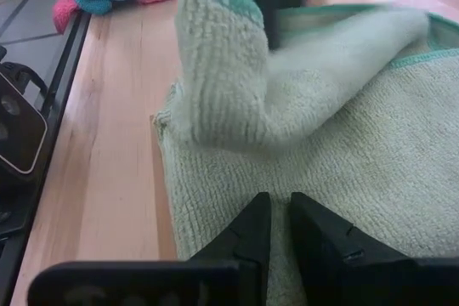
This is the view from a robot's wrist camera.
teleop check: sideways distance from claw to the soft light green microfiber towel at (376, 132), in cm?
Right by 4.7 cm.

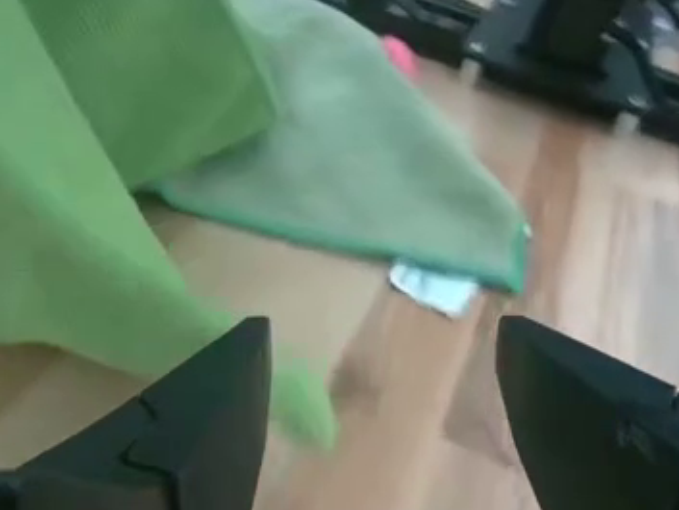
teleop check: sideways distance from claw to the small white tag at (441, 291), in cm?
Right by 3.9 cm.

